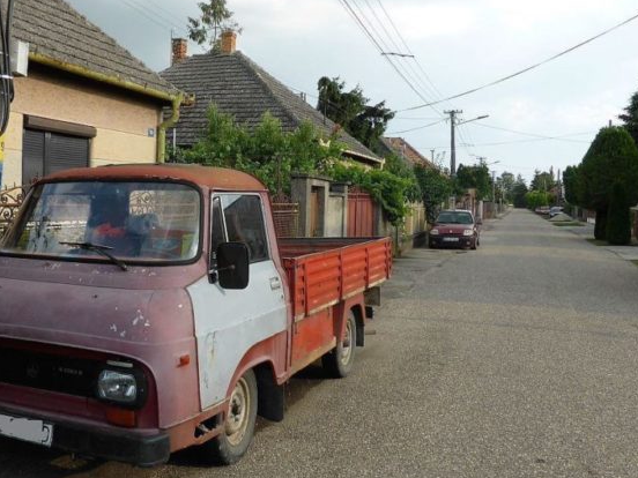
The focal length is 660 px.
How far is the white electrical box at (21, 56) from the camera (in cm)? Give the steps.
Opposite edges: (21, 40), (19, 76)
Physical size ≈ 31.0 cm
Apparent size = √((21 - 19)² + (76 - 40)²) = 36 px
Depth = focal length × physical size / apparent size = 660 × 31.0 / 36 = 568.3 cm
